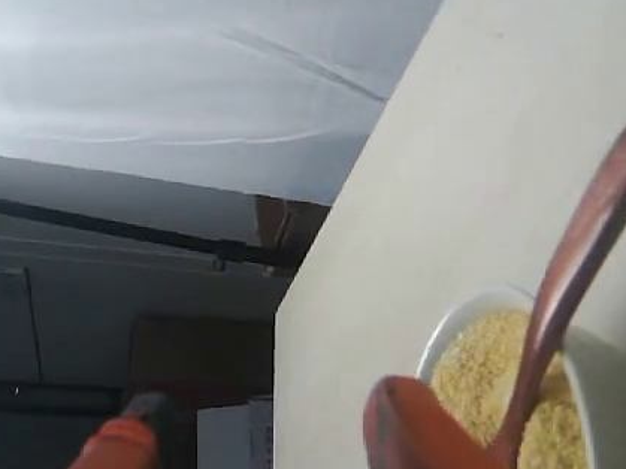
Reading the picture as a north-up map, is the grain @ <474, 374> further north than the spoon @ <623, 176>?

No.

Sweeping upward from the bottom border of the picture, would the grain @ <474, 374> be reached before the spoon @ <623, 176>?

Yes.

